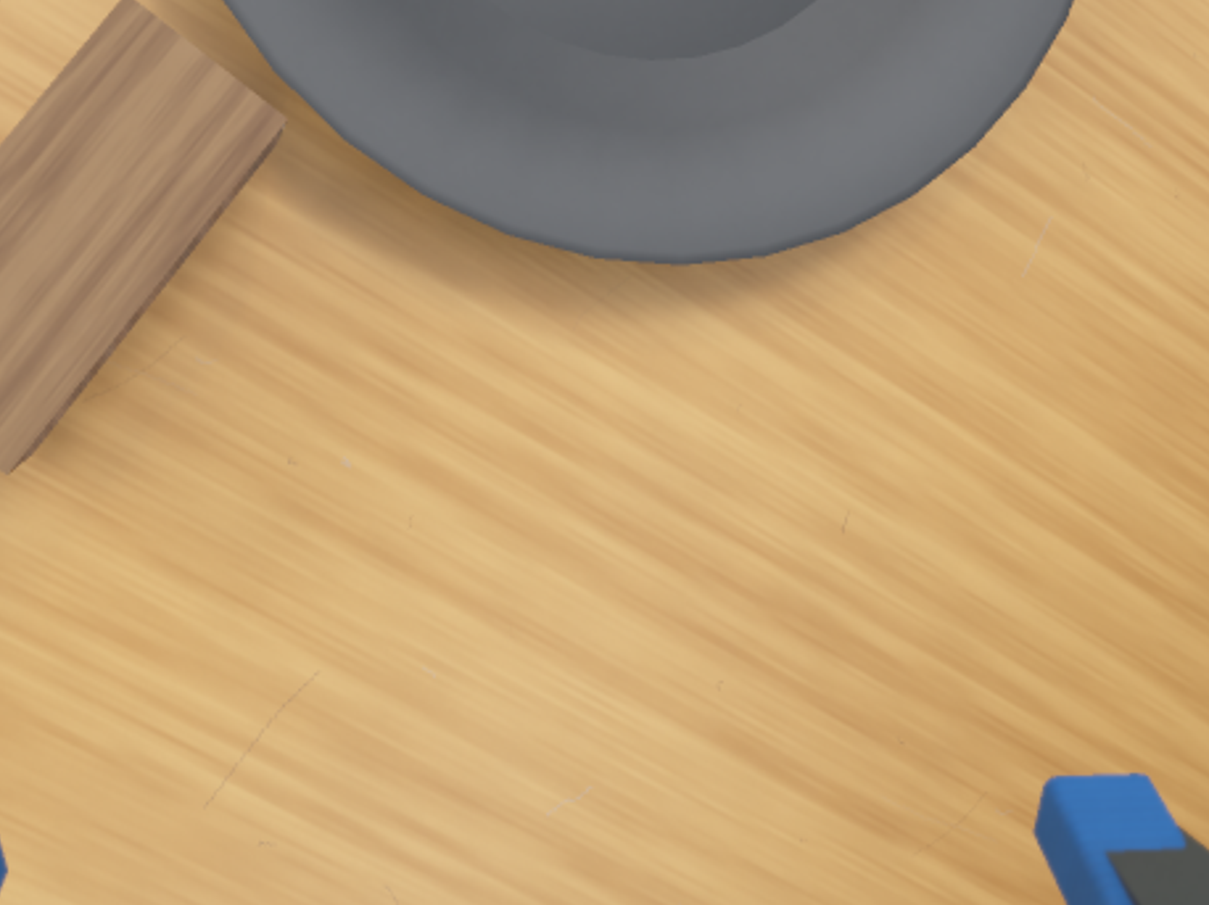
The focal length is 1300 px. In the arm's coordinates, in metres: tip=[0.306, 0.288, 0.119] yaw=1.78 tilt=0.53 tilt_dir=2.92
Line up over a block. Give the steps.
Block: at (62, 238)
Where the gripper would land: (316, 518)
Gap right in the picture ~ -0.053 m
Gap up in the picture ~ 0.067 m
Picture right, in the arm's axes = (cos(yaw), sin(yaw)) = (cos(1.78), sin(1.78)) = (-0.208, 0.978)
Picture up, in the arm's axes = (-sin(yaw), cos(yaw)) = (-0.978, -0.208)
Move = gap right * picture right + gap up * picture up = -0.053 * (-0.208, 0.978) + 0.067 * (-0.978, -0.208) = (-0.055, -0.066) m
Target = tip + move = (0.306, 0.288) + (-0.055, -0.066) = (0.251, 0.222) m
Length of the move = sqrt((-0.055)**2 + (-0.066)**2) = 0.086 m
Lined up to begin with (within 0.02 m)? 0.086 >= 0.02, so no
